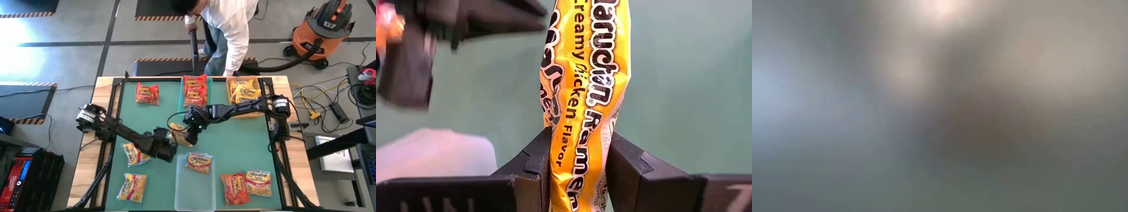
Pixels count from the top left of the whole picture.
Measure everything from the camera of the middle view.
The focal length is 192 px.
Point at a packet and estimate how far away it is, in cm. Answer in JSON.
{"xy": [578, 167], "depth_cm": 7.5}
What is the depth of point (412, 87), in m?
0.096
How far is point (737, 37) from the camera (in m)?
0.135
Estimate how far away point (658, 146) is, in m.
0.146
